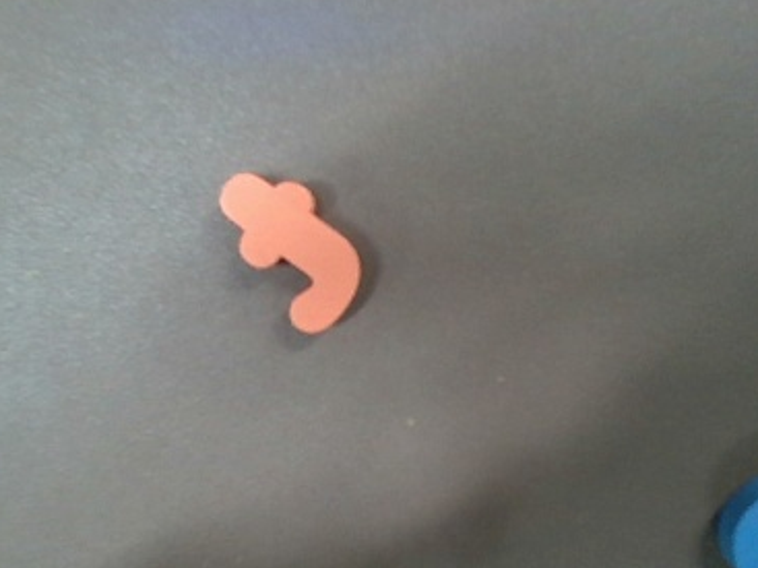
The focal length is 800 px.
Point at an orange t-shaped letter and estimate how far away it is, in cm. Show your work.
Position in the image: (277, 219)
Edge pixels: (239, 174), (344, 312)
Size in the image = √((344 − 239)² + (312 − 174)²) = 173 px
Physical size ≈ 3.1 cm
Distance = focal length × physical size / size in the image = 800 × 3.1 / 173 = 14.3 cm
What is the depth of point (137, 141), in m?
0.150
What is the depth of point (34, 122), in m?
0.150
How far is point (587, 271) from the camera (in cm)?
15.3
